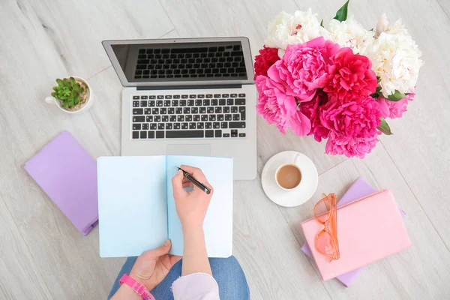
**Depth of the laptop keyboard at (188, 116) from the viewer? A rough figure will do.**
Around 1.3 metres

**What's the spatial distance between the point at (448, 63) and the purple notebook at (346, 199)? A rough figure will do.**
Around 0.4 metres

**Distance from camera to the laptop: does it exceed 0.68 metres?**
Yes

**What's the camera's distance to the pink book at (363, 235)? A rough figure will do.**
Around 1.2 metres

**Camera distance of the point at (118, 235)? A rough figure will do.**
Around 1.2 metres

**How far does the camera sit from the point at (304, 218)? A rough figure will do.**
Around 1.3 metres

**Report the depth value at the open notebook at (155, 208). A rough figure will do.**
Around 1.2 metres

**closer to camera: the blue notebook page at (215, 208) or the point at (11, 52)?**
The blue notebook page at (215, 208)

